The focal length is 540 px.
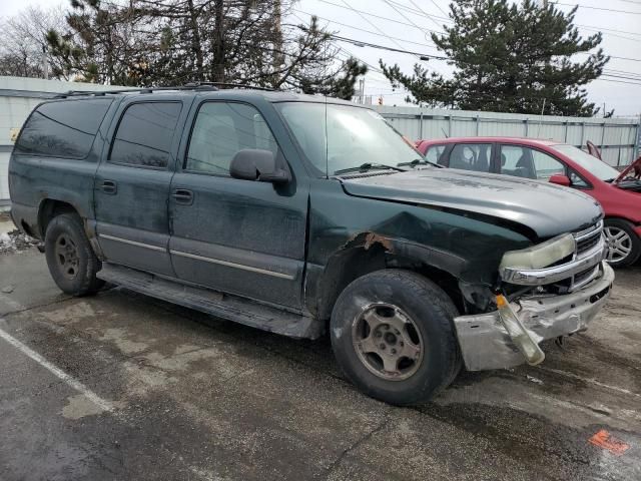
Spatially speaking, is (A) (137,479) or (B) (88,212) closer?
(A) (137,479)

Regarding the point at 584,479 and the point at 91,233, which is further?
the point at 91,233

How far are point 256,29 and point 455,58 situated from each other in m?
20.9

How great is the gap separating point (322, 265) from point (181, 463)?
4.70ft

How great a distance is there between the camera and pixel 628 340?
4.45m

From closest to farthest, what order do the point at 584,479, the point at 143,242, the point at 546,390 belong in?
the point at 584,479
the point at 546,390
the point at 143,242

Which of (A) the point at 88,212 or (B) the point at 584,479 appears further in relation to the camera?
(A) the point at 88,212

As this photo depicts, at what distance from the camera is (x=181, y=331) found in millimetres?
4613

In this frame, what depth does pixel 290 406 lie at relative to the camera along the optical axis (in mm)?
3348

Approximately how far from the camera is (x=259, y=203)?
375 centimetres

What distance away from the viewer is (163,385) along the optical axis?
362cm

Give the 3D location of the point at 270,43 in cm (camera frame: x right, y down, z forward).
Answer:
(-138, -546, 1490)

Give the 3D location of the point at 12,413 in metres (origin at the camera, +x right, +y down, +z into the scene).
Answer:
(-1.88, 1.06, 3.28)

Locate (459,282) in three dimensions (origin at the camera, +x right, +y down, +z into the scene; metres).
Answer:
(0.78, 0.23, 3.03)

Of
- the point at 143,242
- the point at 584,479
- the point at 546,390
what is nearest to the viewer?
the point at 584,479

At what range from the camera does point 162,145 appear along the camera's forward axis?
4.45 metres

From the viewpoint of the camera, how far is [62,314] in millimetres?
5086

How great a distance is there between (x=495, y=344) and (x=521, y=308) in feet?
0.80

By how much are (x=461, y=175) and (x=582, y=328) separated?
1393 millimetres

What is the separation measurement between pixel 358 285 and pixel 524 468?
1.35 metres

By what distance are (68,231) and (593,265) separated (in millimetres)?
4654

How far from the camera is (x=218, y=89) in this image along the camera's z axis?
172 inches

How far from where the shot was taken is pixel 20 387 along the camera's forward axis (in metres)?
3.62
